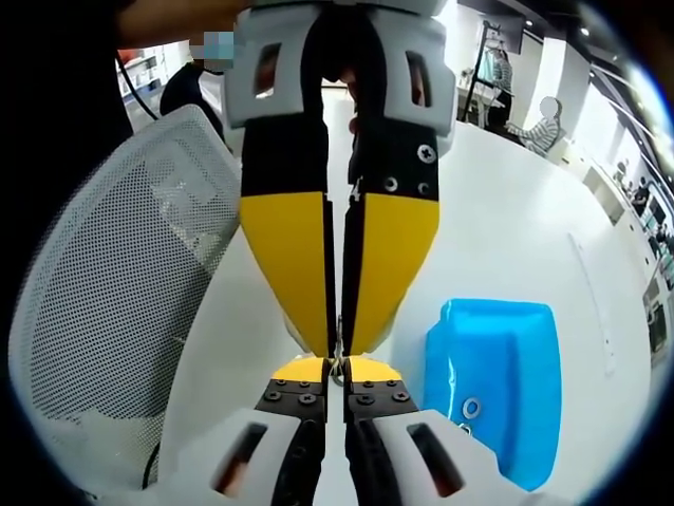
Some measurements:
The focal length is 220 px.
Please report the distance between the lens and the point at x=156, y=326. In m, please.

0.161 m.

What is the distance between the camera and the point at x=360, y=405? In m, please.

0.067 m.

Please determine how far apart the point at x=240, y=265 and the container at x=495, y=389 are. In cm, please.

27.5 cm.

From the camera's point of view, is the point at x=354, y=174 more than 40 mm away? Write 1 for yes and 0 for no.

1

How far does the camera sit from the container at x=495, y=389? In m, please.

0.133 m.

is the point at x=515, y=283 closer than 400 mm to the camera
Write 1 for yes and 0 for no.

1

